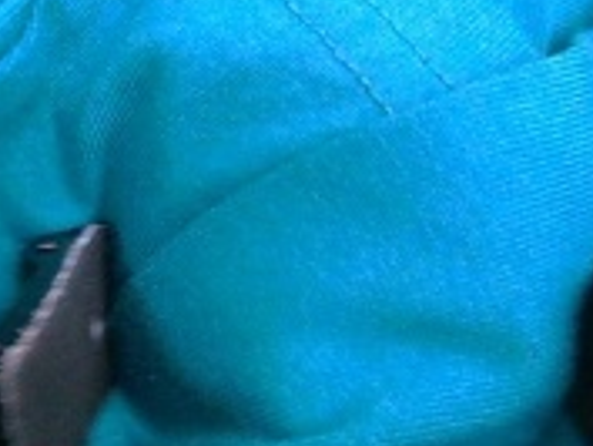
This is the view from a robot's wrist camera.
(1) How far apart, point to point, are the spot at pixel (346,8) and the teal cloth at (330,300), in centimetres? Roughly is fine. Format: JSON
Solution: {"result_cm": 3}
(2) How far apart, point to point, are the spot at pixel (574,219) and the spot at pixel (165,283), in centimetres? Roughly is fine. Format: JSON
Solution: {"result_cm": 5}
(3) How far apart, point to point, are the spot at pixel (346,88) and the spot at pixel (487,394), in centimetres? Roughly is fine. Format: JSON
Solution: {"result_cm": 4}
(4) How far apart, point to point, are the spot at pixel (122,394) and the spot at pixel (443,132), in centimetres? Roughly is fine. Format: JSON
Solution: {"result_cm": 5}
